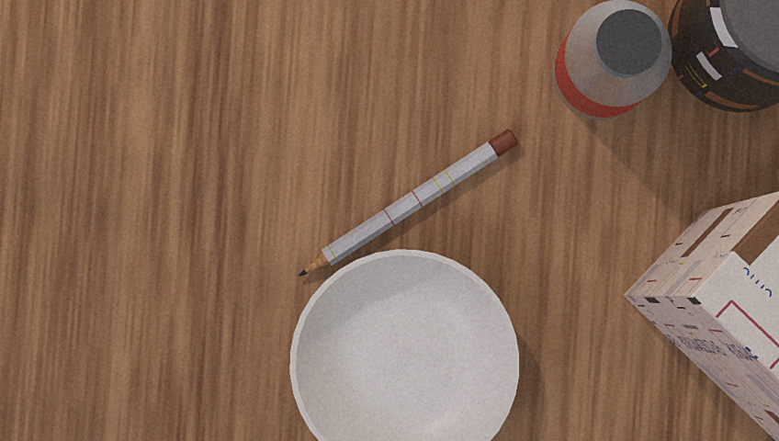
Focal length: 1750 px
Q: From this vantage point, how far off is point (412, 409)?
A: 0.894m.
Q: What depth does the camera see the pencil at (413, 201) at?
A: 0.893m.
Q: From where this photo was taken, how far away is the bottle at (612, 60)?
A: 0.795m.
